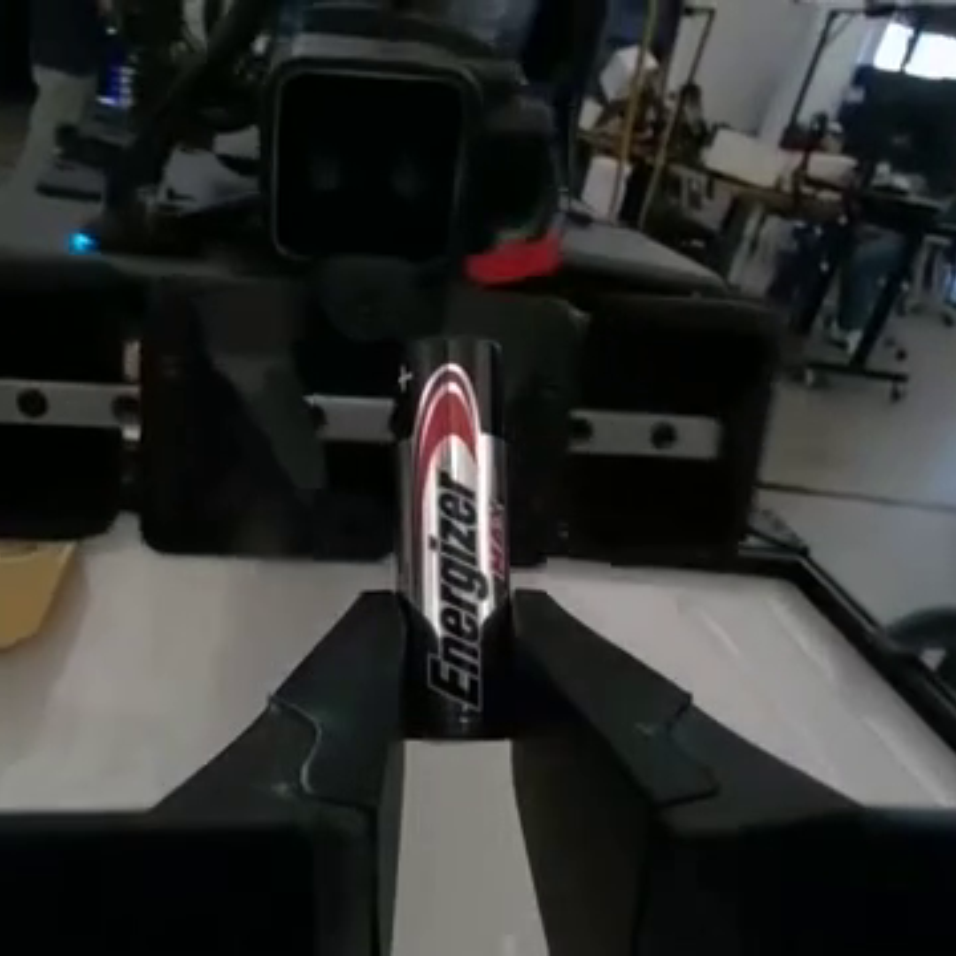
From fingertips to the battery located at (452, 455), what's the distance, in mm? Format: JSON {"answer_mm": 22}
